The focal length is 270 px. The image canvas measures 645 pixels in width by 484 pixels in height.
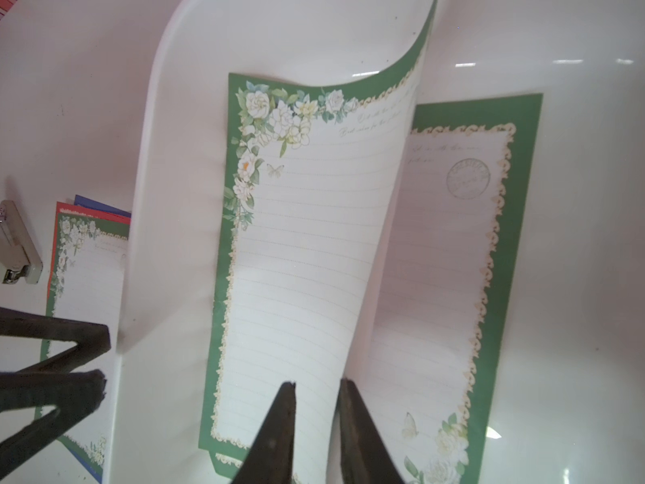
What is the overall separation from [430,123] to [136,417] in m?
0.242

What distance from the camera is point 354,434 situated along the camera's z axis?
6.9 centimetres

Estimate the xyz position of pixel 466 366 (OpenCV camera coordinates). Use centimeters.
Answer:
(7.5, 6.1, 14.3)

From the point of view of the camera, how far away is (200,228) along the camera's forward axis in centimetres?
18.4

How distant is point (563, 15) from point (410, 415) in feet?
0.654

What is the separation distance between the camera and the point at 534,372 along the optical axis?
0.422 feet

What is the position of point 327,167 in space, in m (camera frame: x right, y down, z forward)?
(0.003, -0.045, 0.175)

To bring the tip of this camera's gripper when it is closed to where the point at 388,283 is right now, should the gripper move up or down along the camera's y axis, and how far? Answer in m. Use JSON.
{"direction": "up", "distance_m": 0.028}

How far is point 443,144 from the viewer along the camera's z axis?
0.149 meters

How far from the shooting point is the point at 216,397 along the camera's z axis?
0.208m

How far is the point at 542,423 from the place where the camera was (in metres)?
0.126

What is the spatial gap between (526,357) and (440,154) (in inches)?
4.10

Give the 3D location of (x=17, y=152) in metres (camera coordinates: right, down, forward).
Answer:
(-0.464, -0.127, 0.405)

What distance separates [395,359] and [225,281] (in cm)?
13.0

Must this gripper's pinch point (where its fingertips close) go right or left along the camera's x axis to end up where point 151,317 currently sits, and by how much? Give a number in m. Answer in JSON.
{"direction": "left", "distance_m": 0.106}

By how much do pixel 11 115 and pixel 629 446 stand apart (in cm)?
73.6

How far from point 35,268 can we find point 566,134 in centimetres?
54.9

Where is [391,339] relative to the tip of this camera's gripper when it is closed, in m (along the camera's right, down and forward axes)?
(0.041, 0.003, 0.065)

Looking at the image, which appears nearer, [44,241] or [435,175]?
[435,175]

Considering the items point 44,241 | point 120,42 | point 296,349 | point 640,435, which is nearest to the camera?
point 640,435

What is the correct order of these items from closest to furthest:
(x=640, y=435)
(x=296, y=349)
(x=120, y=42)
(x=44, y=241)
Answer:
(x=640, y=435)
(x=296, y=349)
(x=120, y=42)
(x=44, y=241)

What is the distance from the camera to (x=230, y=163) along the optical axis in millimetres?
192

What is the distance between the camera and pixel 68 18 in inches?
13.78

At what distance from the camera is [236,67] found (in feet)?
0.542

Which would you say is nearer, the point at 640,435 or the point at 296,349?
the point at 640,435

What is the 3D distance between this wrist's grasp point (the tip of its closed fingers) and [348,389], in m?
0.014

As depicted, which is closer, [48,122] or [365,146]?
[365,146]
